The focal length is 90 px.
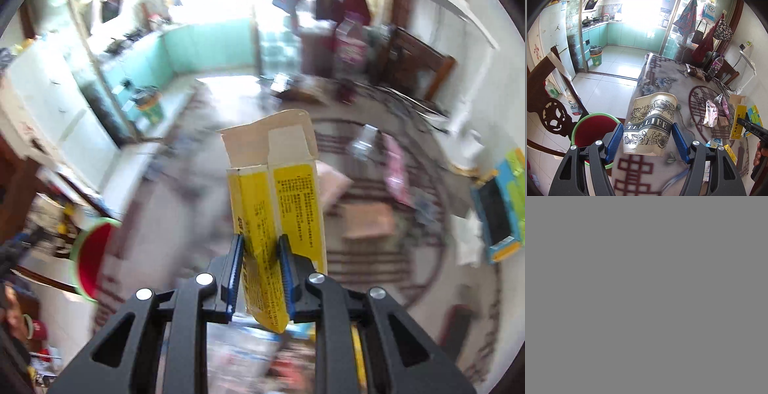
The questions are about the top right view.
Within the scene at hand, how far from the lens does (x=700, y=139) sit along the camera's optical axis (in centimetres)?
30.6

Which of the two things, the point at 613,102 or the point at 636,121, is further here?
the point at 613,102

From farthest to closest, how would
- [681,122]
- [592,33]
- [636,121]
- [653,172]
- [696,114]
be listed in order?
1. [592,33]
2. [696,114]
3. [681,122]
4. [653,172]
5. [636,121]

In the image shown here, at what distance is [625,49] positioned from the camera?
7.096 ft

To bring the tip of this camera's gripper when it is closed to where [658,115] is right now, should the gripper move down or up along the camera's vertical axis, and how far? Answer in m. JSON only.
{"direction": "up", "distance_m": 0.019}

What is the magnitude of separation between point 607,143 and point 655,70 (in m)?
0.485

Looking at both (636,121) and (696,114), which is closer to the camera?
(636,121)

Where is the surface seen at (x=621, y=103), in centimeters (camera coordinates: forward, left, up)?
(119.6, 34.9, -1.8)

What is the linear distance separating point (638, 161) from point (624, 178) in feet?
0.231

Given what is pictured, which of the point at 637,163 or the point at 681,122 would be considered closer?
the point at 637,163

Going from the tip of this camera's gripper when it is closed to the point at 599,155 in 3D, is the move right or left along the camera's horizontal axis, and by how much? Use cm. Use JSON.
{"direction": "left", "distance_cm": 3.8}

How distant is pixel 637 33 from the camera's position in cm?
194.0

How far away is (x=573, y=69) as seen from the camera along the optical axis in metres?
1.189

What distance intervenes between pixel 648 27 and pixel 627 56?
999 millimetres

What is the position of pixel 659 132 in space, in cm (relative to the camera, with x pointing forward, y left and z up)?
(9.7, -1.2, -3.4)

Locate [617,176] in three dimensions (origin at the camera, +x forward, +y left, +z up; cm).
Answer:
(19.2, 8.8, -21.6)

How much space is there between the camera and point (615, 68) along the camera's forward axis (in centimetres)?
160.3

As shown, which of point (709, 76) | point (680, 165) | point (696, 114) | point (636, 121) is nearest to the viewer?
point (636, 121)

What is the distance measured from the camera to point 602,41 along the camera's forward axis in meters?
1.860

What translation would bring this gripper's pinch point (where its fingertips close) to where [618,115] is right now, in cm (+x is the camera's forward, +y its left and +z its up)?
(95.1, 35.7, -13.6)

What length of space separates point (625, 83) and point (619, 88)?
14.6 centimetres

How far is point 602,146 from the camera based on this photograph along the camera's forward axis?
0.228 ft

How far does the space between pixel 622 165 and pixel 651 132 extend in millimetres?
207

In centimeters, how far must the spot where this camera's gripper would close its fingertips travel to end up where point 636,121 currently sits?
2.3

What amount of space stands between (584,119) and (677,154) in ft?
1.318

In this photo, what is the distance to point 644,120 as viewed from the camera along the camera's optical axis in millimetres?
108

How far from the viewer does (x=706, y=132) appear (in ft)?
1.092
